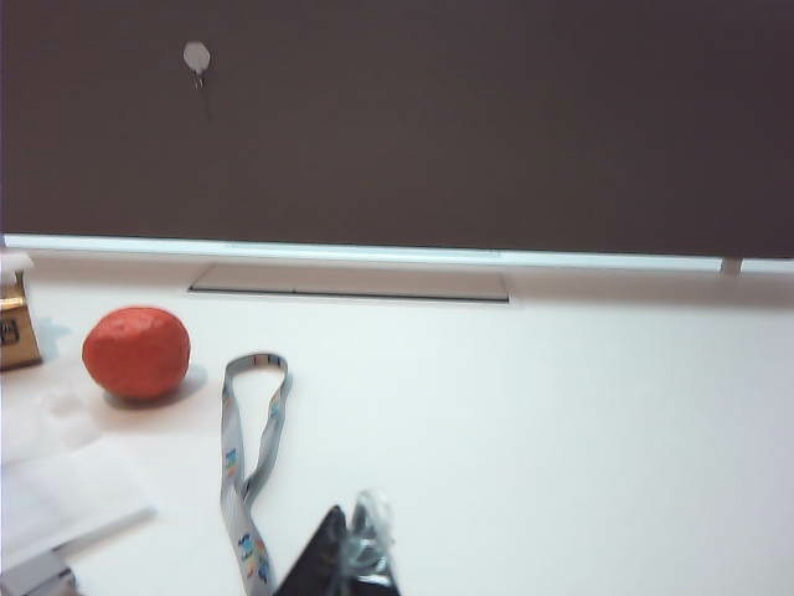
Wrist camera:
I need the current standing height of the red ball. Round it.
0.07 meters
